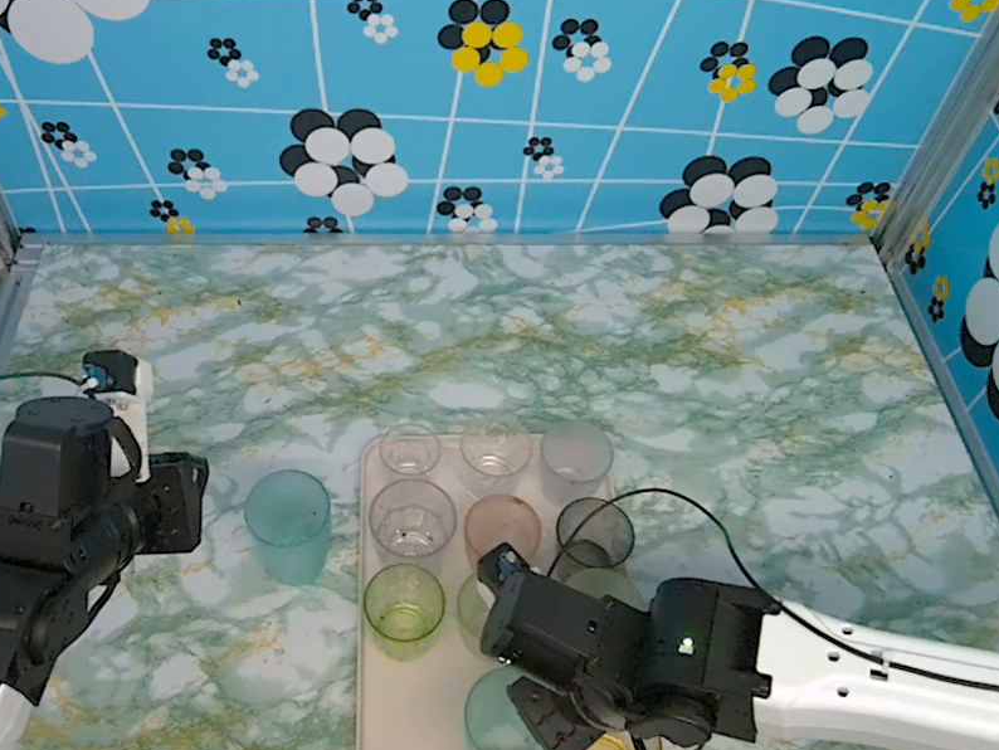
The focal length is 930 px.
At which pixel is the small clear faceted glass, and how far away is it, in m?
(493, 451), 0.881 m
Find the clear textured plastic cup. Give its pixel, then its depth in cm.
(566, 451), 93.7 cm
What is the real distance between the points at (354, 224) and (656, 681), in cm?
84.3
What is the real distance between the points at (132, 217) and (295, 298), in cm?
26.6
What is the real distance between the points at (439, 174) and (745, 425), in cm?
48.3
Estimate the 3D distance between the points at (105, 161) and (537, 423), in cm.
63.5
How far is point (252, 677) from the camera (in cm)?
87.2
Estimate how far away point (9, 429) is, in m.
0.530
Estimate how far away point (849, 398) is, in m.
1.072
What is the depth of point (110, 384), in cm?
64.5
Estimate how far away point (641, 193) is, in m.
1.219
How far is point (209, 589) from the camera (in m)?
0.927
